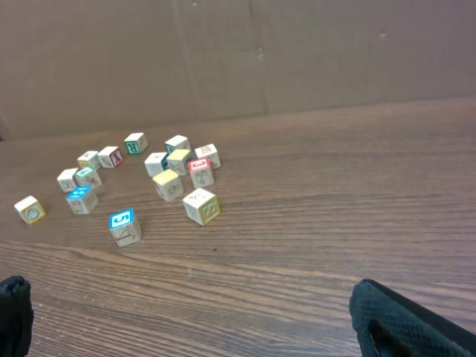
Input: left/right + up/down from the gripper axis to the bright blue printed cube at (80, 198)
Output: 17.6 centimetres left, then 15.5 centimetres down
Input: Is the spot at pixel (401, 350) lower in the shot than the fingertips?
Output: yes
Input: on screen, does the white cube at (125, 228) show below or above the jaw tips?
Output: above
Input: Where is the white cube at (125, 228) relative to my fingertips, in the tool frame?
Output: 9.1 centimetres left, then 14.8 centimetres down, then 25.8 centimetres forward
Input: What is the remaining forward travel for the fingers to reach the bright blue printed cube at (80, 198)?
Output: 34.5 centimetres
